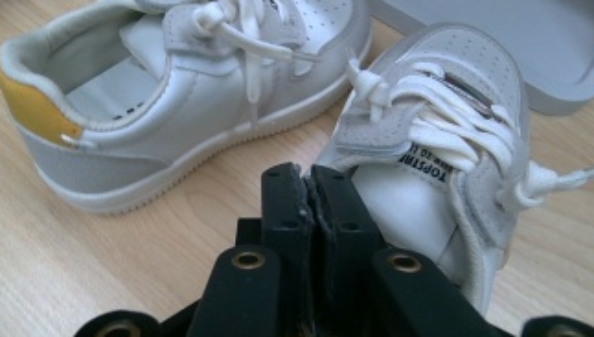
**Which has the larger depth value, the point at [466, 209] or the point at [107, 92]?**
The point at [107, 92].

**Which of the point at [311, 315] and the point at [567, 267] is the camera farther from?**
The point at [567, 267].

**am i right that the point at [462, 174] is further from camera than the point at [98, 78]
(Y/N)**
N.

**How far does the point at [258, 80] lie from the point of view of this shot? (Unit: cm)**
Approximately 14.5 centimeters.

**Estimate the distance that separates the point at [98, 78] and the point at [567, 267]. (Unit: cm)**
Approximately 21.3 centimeters.

